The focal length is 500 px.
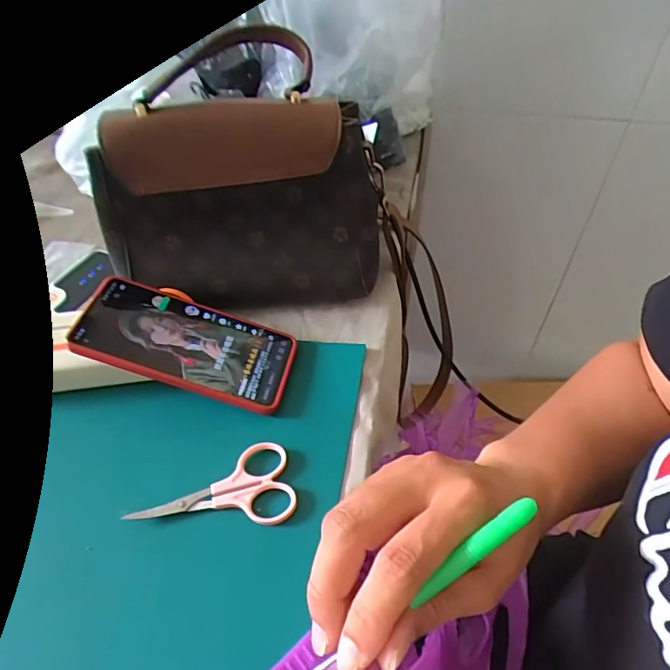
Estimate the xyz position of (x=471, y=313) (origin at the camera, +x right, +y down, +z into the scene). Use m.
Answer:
(0.290, -0.045, 1.072)

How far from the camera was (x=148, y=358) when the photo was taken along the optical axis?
37.9cm

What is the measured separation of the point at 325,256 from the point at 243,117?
0.13 metres

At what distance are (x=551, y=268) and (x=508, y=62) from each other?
15.10 inches

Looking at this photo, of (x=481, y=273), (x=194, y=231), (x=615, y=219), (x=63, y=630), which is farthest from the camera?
(x=481, y=273)

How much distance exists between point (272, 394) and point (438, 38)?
0.42 m

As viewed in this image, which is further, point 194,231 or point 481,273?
point 481,273

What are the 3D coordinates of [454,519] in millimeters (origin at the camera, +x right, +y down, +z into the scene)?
(47, 72, 197)

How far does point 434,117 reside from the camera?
67.9cm

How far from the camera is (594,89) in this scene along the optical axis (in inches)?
25.66

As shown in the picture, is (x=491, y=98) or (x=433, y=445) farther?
(x=433, y=445)

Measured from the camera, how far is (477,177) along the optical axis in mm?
890

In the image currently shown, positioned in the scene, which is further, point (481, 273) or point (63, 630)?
point (481, 273)

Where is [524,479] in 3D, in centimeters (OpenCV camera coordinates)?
(10.0, 7.6, 26.6)

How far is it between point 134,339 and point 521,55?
689 millimetres

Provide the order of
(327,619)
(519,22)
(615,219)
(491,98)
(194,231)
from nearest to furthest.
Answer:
1. (327,619)
2. (194,231)
3. (519,22)
4. (491,98)
5. (615,219)

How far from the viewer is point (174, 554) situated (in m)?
0.34

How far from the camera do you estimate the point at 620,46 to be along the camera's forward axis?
24.67 inches

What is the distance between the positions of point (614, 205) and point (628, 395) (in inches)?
25.27

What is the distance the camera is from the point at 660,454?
23.8cm

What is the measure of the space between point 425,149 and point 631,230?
435mm

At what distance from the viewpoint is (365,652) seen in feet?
0.61

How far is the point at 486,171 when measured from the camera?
2.919 feet
